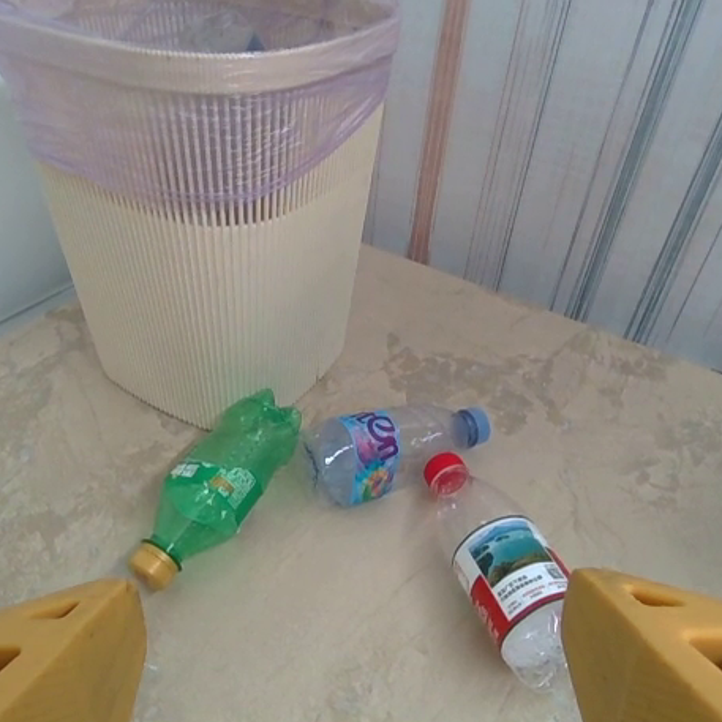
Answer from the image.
[request] how far ahead of the gripper tips is the blue-capped bottle along its axis
Answer in millimetres.
[reply] Looking down the gripper's axis, the fingertips are behind the blue-capped bottle by 301 millimeters.
[request] How far is the blue-capped bottle displaced sideways from the gripper fingers? Answer in millimetres.
[reply] The lateral offset of the blue-capped bottle from the gripper fingertips is 15 millimeters right.
